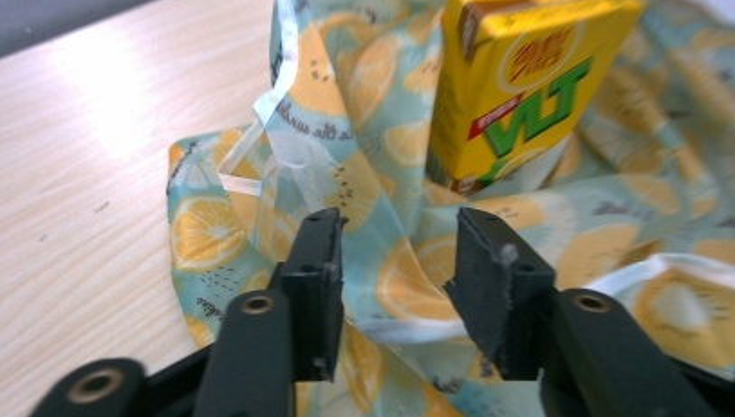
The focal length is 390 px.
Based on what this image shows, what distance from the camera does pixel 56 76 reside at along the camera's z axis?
303mm

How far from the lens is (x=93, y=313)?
194mm

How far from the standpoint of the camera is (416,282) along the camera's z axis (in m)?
0.135

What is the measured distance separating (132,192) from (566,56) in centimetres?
24.3

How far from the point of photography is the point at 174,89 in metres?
0.292

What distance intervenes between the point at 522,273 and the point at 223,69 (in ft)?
0.981

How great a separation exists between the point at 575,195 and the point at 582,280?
42 mm

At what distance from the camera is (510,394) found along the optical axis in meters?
0.145

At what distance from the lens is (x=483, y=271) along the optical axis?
0.269 feet

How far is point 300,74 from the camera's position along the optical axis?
133mm

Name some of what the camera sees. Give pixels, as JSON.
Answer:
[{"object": "lemon-print cloth bag", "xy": [363, 165]}]

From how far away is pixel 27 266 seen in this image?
20.9cm

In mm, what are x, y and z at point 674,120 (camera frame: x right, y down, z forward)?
(163, -47, 207)

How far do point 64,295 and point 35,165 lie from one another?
106mm

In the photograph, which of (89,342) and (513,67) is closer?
(513,67)

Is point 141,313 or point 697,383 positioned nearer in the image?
point 697,383

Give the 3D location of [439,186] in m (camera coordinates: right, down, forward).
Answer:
(0.039, -0.012, 0.211)

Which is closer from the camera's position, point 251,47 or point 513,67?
point 513,67
